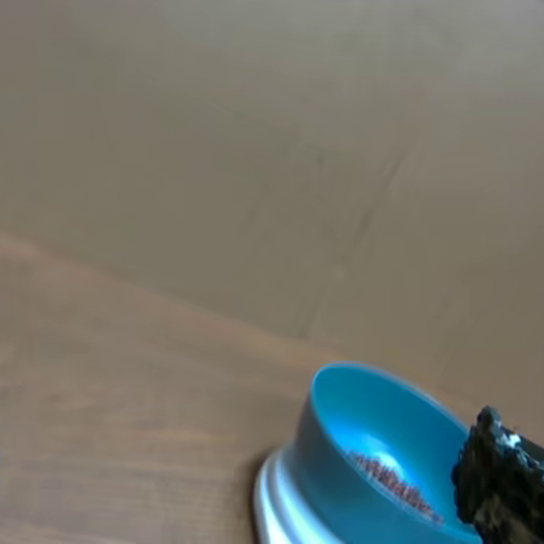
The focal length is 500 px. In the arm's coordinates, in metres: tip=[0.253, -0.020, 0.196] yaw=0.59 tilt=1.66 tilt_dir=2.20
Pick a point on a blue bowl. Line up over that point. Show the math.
Blue bowl: at (372, 416)
Where the gripper would land: below the picture
Offset right in the picture ≈ 0.205 m
Offset up in the picture ≈ 0.295 m
Picture right, in the arm's axes = (cos(yaw), sin(yaw)) = (cos(0.59), sin(0.59)) = (0.831, 0.556)
Picture up, in the arm's axes = (-sin(yaw), cos(yaw)) = (-0.556, 0.831)
Move = offset right × picture right + offset up × picture up = 0.205 × (0.831, 0.556) + 0.295 × (-0.556, 0.831) = (0.006, 0.359) m
New position = tip + move = (0.253, -0.020) + (0.006, 0.359) = (0.259, 0.339) m
Length of the move = √(0.006² + 0.359²) = 0.359 m
Lined up already (within 0.02 m)? 0.359 ≥ 0.02, so no
